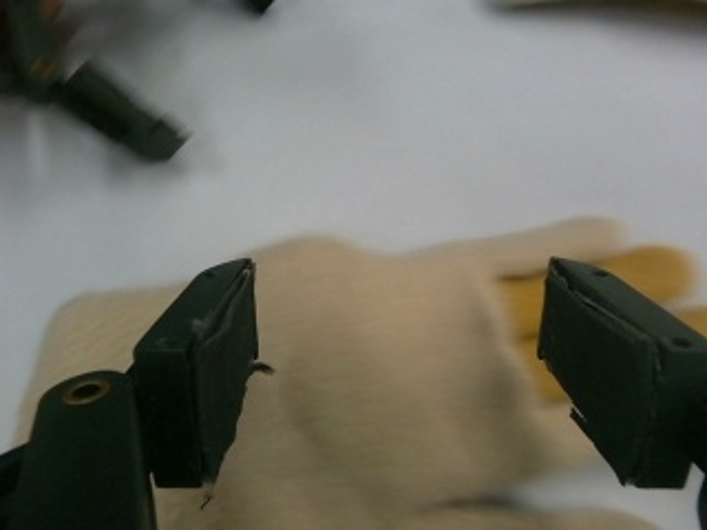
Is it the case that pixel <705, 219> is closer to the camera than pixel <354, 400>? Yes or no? No.
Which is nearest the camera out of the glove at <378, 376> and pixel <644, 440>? pixel <644, 440>
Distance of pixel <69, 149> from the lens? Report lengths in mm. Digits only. 194
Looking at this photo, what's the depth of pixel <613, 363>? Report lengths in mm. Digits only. 75
